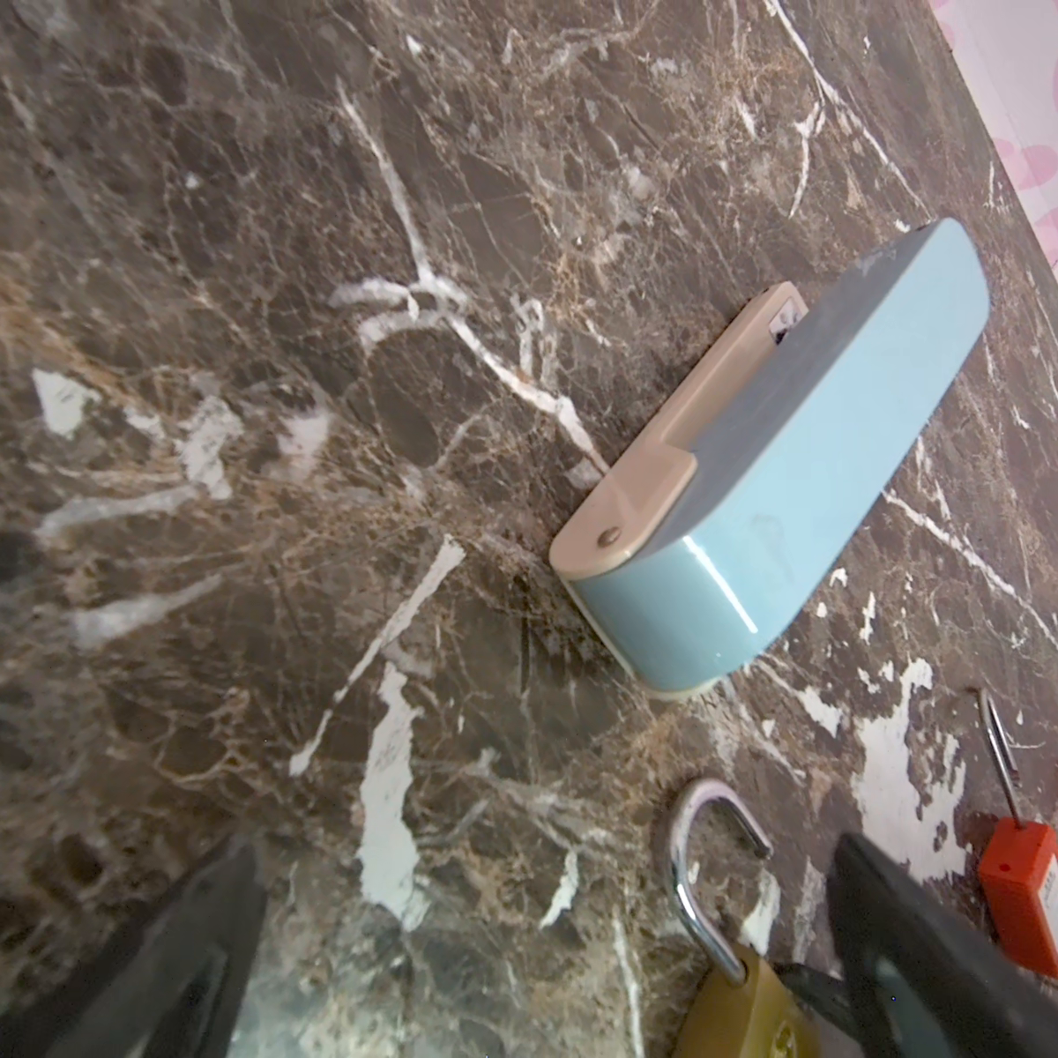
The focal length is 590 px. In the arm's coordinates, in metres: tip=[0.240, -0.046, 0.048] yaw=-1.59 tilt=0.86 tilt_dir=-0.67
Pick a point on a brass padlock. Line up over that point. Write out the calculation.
Brass padlock: at (746, 1019)
Spot straight below the gripper: (420, 813)
Offset right in the picture ~ 0.088 m
Offset up in the picture ~ -0.058 m
Picture right, in the arm's axes = (cos(yaw), sin(yaw)) = (cos(-1.59), sin(-1.59)) = (-0.019, -1.000)
Picture up, in the arm's axes = (-sin(yaw), cos(yaw)) = (1.000, -0.019)
Move = offset right * picture right + offset up * picture up = 0.088 * (-0.019, -1.000) + (-0.058) * (1.000, -0.019) = (-0.060, -0.087) m
Target = tip + move = (0.240, -0.046) + (-0.060, -0.087) = (0.180, -0.133) m
Length of the move = sqrt((-0.060)**2 + (-0.087)**2) = 0.106 m
Already lined up (within 0.02 m)? 0.106 >= 0.02, so no
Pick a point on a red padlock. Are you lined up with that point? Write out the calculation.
Red padlock: at (1022, 868)
Spot straight below the gripper: (420, 813)
Offset right in the picture ~ 0.275 m
Offset up in the picture ~ -0.057 m
Picture right, in the arm's axes = (cos(yaw), sin(yaw)) = (cos(-1.59), sin(-1.59)) = (-0.019, -1.000)
Picture up, in the arm's axes = (-sin(yaw), cos(yaw)) = (1.000, -0.019)
Move = offset right * picture right + offset up * picture up = 0.275 * (-0.019, -1.000) + (-0.057) * (1.000, -0.019) = (-0.062, -0.274) m
Target = tip + move = (0.240, -0.046) + (-0.062, -0.274) = (0.178, -0.320) m
Length of the move = sqrt((-0.062)**2 + (-0.274)**2) = 0.281 m
Lined up (within 0.02 m)? 0.281 >= 0.02, so no
